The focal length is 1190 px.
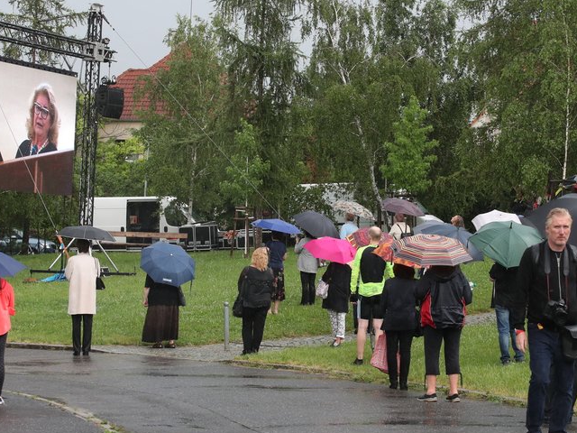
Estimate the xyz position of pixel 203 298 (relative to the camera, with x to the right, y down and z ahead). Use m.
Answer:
(-1.98, 1.90, 27.75)

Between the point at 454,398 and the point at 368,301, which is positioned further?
the point at 368,301

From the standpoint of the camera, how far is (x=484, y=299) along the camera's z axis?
25969 millimetres

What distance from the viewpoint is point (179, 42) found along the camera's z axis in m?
63.2

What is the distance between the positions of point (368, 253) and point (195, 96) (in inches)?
1785

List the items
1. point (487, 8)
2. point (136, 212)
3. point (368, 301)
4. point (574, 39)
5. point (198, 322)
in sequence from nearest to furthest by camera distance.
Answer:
point (368, 301), point (198, 322), point (574, 39), point (487, 8), point (136, 212)

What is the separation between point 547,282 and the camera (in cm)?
921

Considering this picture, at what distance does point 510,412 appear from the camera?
12150 millimetres

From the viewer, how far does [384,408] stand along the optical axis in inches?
495

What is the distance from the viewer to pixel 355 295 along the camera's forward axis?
16681 mm

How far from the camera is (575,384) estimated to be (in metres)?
10.5

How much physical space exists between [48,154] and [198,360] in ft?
64.6

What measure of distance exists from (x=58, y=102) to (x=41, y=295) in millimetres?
9578

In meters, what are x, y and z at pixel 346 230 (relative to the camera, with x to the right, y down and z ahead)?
(1.18, 0.28, 24.03)

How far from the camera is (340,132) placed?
51483 mm

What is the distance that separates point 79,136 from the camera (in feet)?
178

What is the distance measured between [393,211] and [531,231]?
8657mm

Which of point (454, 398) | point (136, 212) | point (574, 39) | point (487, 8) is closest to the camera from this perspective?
point (454, 398)

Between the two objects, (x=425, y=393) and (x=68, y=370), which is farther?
(x=68, y=370)

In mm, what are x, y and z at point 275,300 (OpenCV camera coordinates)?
(-268, 1730, 24422)

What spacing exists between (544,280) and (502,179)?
126ft

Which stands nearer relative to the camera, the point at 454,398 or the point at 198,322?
the point at 454,398

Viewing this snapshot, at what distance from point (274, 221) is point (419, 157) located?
21472mm
